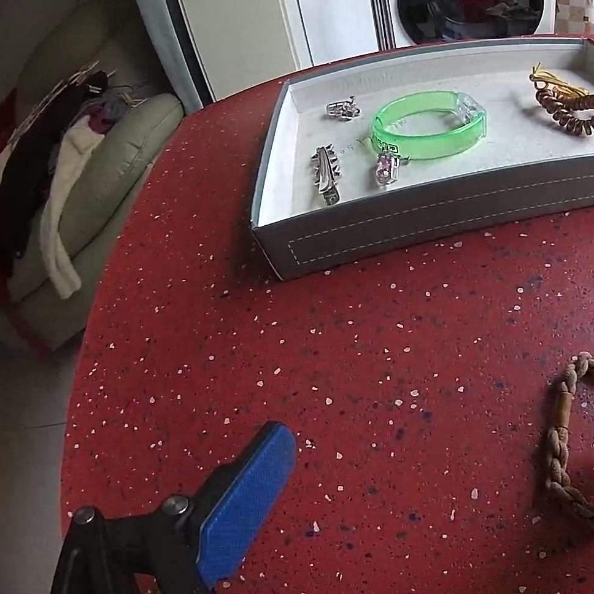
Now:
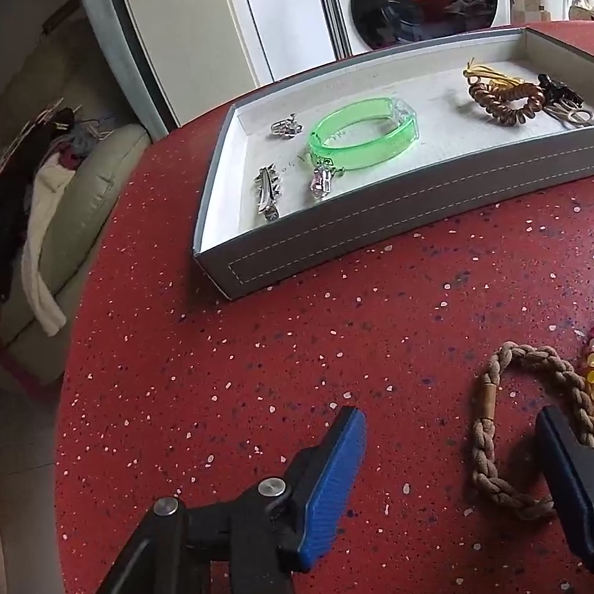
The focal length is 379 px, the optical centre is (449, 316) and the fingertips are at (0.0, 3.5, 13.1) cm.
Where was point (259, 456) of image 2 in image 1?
[312, 451]
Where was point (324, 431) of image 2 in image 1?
[388, 429]
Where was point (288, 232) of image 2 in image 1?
[355, 217]
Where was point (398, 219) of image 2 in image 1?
[469, 216]
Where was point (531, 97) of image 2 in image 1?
out of view
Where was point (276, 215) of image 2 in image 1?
[336, 196]
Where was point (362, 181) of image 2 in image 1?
[431, 173]
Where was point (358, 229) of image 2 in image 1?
[427, 222]
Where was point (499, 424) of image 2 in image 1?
[572, 433]
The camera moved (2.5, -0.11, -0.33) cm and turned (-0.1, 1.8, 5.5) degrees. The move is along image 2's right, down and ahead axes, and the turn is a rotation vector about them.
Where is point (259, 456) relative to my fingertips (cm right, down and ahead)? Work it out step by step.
Same point in image 1: (312, 451)
Lens distortion: too large to triangulate
Depth ≈ 12.7 cm
Right of the camera ≈ -7.4 cm
Down from the camera ≈ 5.5 cm
From the fingertips = (right, down, depth) − fingertips = (-7.4, 5.5, 12.7) − (0.0, 3.5, 13.1) = (-7.4, 2.0, -0.4) cm
Between the fingers? no
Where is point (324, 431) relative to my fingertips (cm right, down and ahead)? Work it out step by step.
Same point in image 1: (388, 429)
Lens distortion: too large to triangulate
Depth ≈ 13.2 cm
Right of the camera ≈ -4.7 cm
Down from the camera ≈ 4.3 cm
From the fingertips = (right, down, depth) − fingertips = (-4.7, 4.3, 13.2) − (0.0, 3.5, 13.1) = (-4.7, 0.8, 0.1) cm
Between the fingers? maybe
